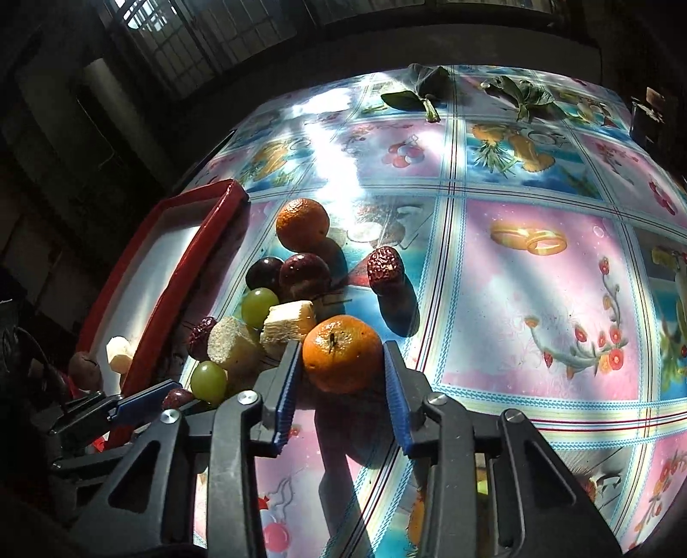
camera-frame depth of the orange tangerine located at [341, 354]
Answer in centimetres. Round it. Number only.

10

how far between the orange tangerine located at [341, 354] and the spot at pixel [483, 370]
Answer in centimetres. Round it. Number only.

7

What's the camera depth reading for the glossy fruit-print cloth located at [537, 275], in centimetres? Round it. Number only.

12

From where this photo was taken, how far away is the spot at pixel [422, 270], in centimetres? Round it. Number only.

14

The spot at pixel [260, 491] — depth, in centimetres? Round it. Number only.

10

